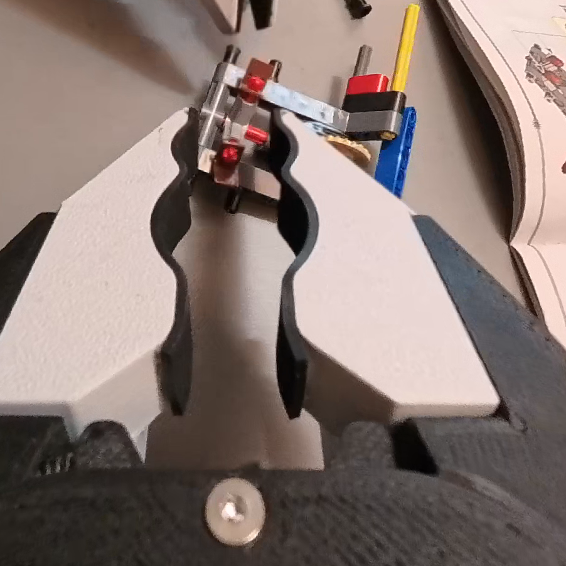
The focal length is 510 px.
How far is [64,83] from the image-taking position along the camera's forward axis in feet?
0.522

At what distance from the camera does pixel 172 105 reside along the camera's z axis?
0.561ft

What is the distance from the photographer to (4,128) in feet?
0.493

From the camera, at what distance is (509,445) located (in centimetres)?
6.8

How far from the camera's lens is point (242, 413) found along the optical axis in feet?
0.523

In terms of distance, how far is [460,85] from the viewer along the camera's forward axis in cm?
21.5

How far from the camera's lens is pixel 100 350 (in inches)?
2.81

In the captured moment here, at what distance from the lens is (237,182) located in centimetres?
15.7

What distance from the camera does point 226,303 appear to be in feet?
0.538
